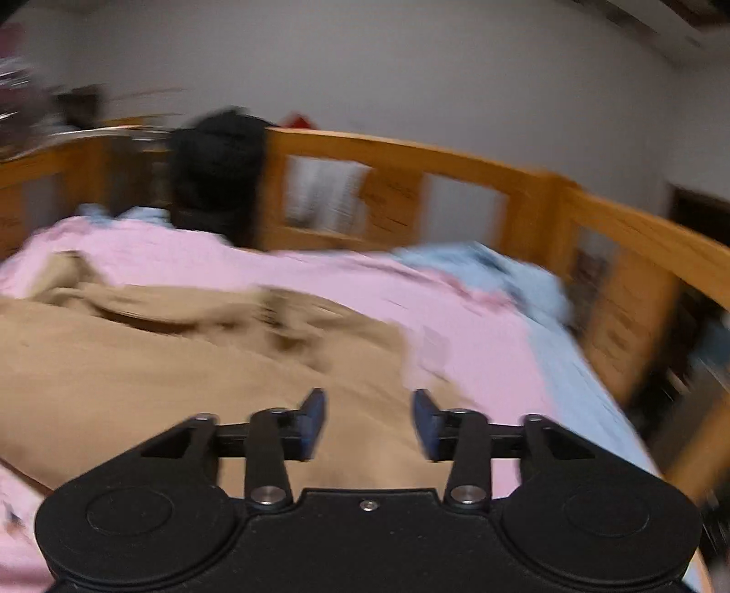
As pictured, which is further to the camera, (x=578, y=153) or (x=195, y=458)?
(x=578, y=153)

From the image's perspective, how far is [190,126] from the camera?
2.749 ft

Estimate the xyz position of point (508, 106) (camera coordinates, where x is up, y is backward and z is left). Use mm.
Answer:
(1392, -1872, -935)

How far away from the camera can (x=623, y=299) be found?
0.367 m

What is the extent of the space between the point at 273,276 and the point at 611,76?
9.546ft

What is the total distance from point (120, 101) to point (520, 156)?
311.7 cm

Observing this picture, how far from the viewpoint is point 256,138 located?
85.1cm

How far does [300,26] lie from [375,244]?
212.0cm

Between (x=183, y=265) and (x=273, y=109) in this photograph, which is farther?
(x=273, y=109)

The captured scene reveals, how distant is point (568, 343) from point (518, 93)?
2.179 metres

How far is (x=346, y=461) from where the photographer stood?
0.217 m

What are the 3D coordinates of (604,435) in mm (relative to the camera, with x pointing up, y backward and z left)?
(-135, -287, -253)

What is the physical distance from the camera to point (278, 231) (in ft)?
2.109

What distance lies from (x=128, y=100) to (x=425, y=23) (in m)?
2.302

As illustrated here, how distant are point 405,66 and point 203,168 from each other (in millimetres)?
1718

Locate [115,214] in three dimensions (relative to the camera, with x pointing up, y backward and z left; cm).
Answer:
(27.8, -74.3, 73.4)

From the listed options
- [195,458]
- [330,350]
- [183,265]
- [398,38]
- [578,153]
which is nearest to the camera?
[195,458]

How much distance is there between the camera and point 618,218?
0.380m

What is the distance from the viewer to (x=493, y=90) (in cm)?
182.9

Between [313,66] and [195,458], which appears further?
[313,66]

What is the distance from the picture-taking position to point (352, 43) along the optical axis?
172.5 centimetres

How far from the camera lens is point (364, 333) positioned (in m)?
0.386

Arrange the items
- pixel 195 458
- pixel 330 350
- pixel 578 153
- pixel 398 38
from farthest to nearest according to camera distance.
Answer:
pixel 578 153
pixel 398 38
pixel 330 350
pixel 195 458
